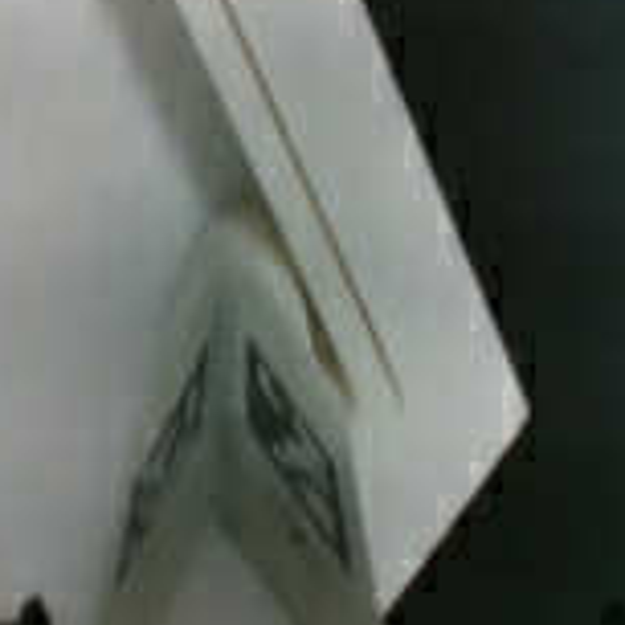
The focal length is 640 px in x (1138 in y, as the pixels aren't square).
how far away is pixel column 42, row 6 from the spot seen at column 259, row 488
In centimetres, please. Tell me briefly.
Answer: Close to 10 centimeters.
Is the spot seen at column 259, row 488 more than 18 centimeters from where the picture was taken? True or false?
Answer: False
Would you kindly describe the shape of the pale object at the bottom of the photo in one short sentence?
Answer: It looks like an upside-down V with a rounded top.
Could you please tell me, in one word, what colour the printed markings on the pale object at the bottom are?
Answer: Black
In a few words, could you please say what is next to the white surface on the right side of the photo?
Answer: A dark area
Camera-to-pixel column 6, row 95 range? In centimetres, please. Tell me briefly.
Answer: 15 centimeters or so.
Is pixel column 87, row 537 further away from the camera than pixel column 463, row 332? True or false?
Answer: True
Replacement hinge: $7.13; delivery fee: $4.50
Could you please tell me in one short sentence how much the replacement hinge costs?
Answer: The replacement hinge costs $7.13.
